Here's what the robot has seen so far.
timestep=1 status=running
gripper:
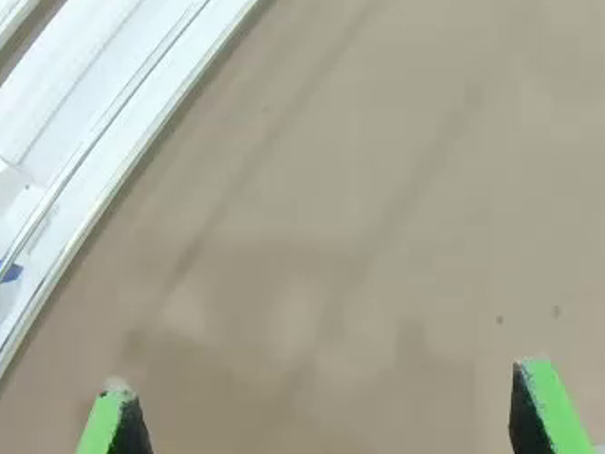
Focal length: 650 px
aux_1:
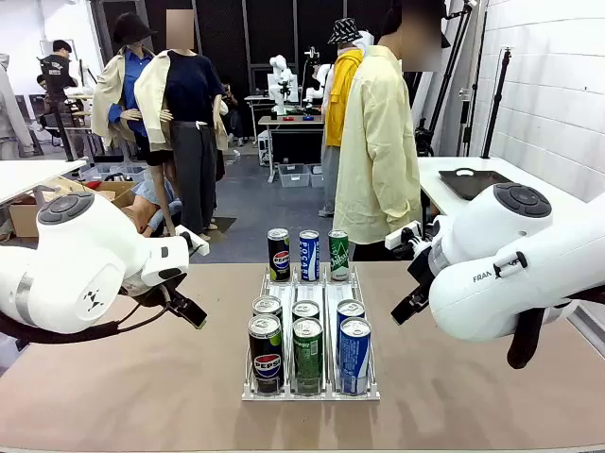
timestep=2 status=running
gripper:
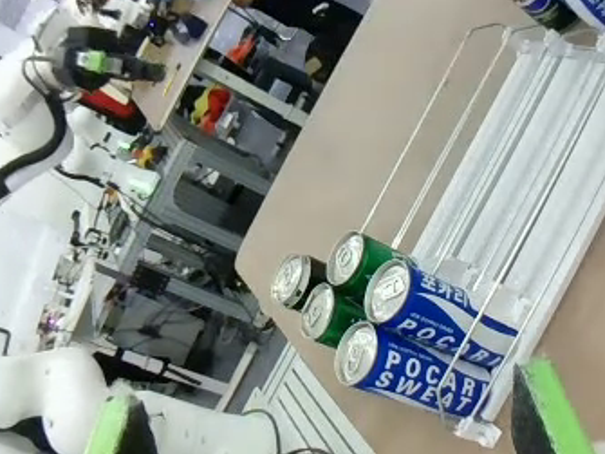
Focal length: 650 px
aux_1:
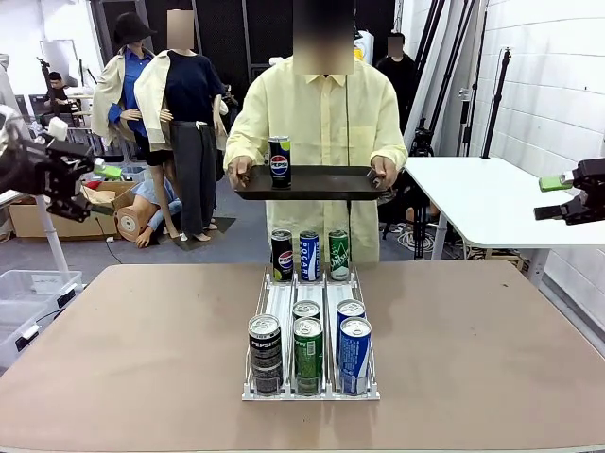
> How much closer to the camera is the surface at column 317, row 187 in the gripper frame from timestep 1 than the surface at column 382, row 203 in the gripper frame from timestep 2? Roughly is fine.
57 centimeters
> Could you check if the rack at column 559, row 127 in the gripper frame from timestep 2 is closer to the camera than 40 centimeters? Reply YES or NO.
NO
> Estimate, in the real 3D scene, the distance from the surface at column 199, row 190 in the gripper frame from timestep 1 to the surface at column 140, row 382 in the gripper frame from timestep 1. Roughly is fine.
8 centimeters
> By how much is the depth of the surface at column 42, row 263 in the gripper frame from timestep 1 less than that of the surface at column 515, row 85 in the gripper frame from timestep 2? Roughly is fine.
45 centimeters
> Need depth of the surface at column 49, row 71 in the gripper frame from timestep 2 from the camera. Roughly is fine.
84 centimeters
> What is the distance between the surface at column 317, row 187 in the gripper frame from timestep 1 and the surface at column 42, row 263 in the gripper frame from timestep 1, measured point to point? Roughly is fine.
11 centimeters
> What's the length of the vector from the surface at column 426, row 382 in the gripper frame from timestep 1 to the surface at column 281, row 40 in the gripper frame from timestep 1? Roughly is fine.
15 centimeters
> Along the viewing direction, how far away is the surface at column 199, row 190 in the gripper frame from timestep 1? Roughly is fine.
25 centimeters
